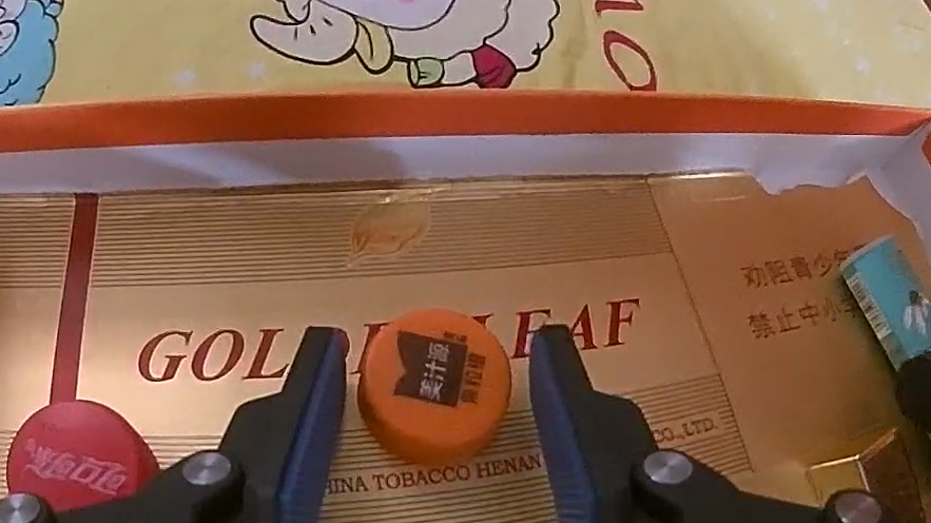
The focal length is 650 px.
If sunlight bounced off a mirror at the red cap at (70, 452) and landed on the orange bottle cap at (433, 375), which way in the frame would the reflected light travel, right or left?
right
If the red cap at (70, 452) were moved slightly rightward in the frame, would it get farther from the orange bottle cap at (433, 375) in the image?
no
